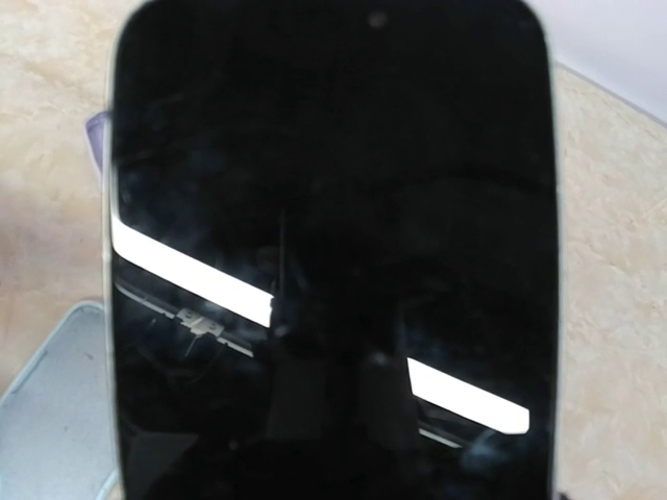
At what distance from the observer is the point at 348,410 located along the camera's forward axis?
8.0 centimetres

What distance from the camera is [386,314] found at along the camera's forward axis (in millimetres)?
81

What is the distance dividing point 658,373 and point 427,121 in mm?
403

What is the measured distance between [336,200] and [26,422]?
0.265 meters

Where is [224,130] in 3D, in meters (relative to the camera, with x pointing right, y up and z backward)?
(-0.016, 0.018, -0.078)

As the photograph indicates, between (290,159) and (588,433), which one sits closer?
(290,159)

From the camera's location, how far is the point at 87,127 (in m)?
0.349

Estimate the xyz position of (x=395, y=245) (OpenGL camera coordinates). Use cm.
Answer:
(1.0, 0.1, -8.0)

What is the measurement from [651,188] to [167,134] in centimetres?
52.3

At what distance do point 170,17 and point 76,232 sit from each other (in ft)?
0.898

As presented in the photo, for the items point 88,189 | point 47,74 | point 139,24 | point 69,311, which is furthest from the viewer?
point 47,74

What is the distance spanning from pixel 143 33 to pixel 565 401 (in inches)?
14.10

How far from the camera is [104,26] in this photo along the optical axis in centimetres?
39.6

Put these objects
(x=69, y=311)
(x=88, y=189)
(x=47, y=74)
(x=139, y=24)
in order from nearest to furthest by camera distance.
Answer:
(x=139, y=24)
(x=69, y=311)
(x=88, y=189)
(x=47, y=74)

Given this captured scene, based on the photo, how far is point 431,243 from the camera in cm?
8.0

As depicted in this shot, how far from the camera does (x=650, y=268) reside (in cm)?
42.2

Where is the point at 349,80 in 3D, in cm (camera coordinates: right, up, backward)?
(0.3, 2.5, -7.7)

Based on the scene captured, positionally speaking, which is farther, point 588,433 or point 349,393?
point 588,433

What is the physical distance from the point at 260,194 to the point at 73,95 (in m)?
0.349

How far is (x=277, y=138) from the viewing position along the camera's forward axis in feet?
0.256

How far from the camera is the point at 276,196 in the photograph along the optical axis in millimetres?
79

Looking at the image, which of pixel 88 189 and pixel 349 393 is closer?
pixel 349 393

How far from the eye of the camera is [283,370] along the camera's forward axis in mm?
81
